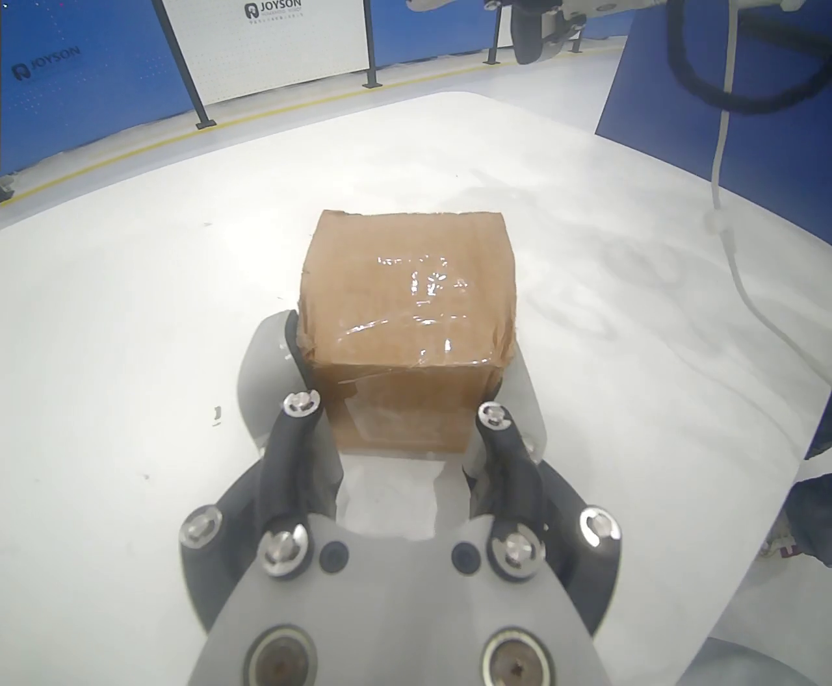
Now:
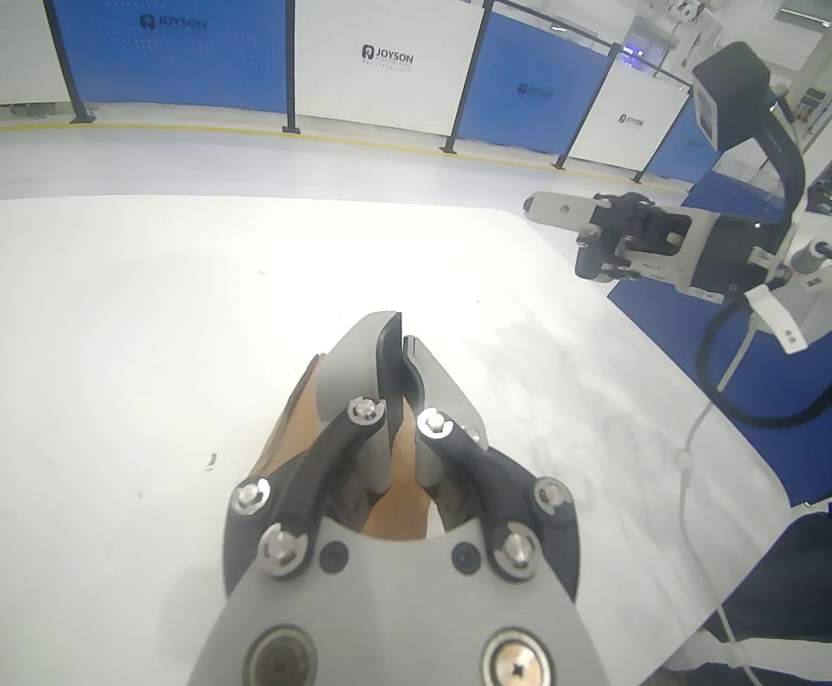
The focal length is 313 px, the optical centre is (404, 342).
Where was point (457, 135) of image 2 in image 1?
[376, 65]
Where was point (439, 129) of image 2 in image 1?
[355, 65]
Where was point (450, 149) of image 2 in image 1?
[374, 83]
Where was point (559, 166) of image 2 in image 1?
[492, 61]
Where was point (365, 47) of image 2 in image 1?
[247, 6]
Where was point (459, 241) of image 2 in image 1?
[413, 131]
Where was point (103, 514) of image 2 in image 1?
[111, 511]
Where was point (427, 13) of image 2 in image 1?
out of view
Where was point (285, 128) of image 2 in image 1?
[199, 125]
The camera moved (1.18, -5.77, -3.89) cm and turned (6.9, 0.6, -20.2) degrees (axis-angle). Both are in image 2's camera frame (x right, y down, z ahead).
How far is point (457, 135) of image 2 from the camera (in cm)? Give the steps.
Same point in image 1: (376, 65)
Lens distortion: too large to triangulate
Depth by eye ~ 293.6 cm
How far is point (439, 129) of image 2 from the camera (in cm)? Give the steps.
Same point in image 1: (355, 65)
Lens distortion: too large to triangulate
Depth by eye ~ 285.3 cm
